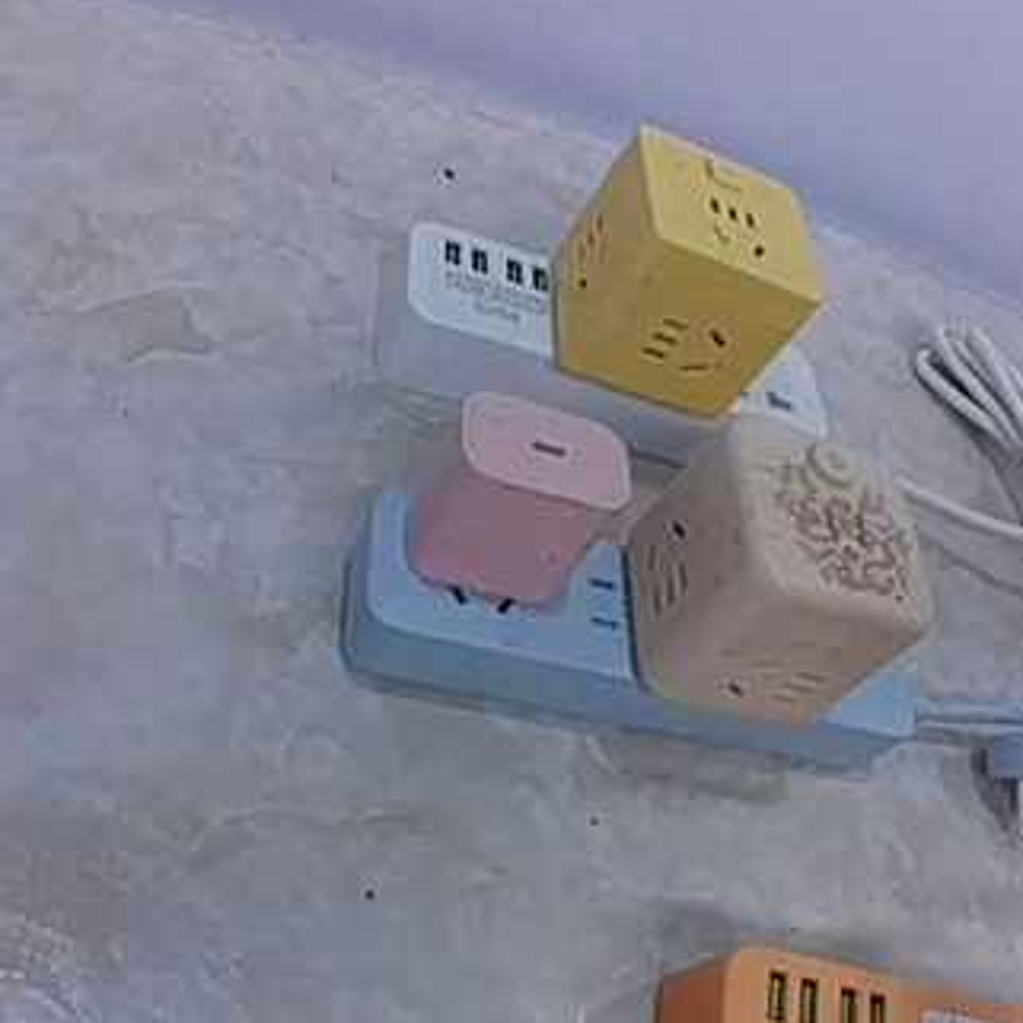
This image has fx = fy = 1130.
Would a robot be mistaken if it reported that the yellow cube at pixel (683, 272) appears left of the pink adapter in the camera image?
yes
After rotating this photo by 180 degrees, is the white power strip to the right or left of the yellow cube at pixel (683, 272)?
right
